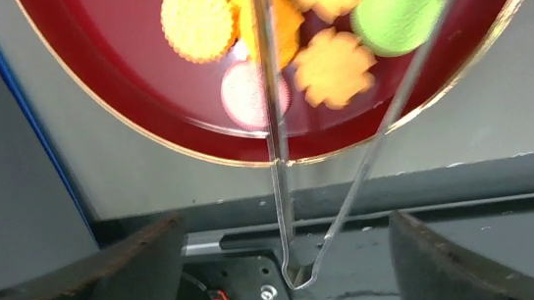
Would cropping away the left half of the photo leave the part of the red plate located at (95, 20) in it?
no
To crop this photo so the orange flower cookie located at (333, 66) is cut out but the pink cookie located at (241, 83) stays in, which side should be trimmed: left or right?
right
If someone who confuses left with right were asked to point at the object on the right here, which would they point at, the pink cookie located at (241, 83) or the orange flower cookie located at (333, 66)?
the pink cookie
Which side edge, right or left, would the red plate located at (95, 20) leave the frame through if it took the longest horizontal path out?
right
